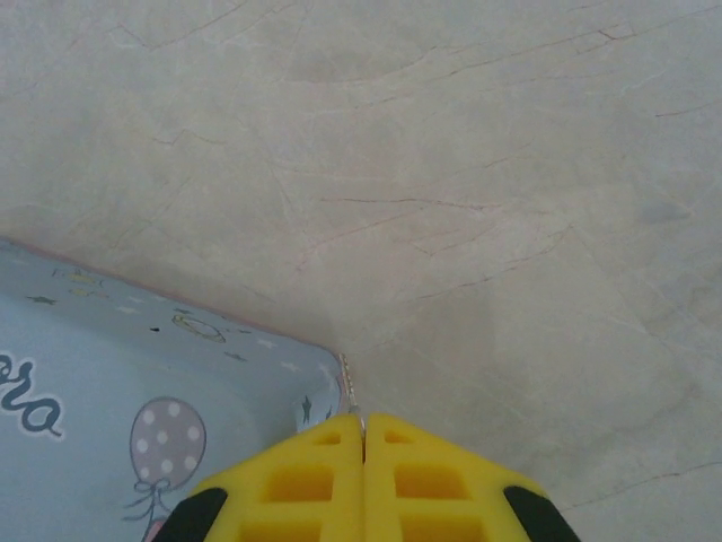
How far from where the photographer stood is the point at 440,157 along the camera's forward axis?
5.90 inches

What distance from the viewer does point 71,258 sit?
6.92 inches

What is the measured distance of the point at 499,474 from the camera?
0.067 m

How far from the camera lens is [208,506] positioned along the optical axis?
0.060 metres

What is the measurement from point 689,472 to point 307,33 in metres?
0.191

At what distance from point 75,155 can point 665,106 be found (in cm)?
21.5

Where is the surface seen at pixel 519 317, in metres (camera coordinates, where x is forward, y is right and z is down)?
(0.142, 0.053, 0.015)

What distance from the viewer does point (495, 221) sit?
145 millimetres

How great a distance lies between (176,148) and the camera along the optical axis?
0.170 meters

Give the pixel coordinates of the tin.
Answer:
(170, 395)

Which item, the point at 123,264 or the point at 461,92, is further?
the point at 123,264

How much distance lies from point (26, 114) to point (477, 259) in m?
0.194

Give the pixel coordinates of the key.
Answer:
(352, 390)

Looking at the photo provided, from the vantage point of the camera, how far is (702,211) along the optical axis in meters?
0.133

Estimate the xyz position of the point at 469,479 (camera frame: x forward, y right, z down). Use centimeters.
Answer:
(6.6, 1.7, 3.1)

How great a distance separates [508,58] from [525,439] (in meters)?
0.125

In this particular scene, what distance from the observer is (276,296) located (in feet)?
0.520
